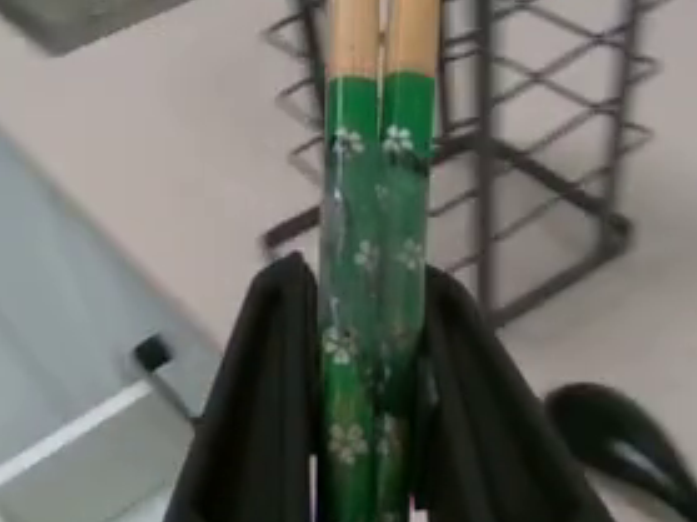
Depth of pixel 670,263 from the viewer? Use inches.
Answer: 16.2 in
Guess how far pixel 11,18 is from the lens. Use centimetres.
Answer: 66.6 cm
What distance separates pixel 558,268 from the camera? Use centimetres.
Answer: 40.2 cm
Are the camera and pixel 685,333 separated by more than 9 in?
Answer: yep
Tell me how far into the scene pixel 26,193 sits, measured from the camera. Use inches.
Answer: 26.4 in
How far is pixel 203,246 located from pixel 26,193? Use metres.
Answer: 0.311 m
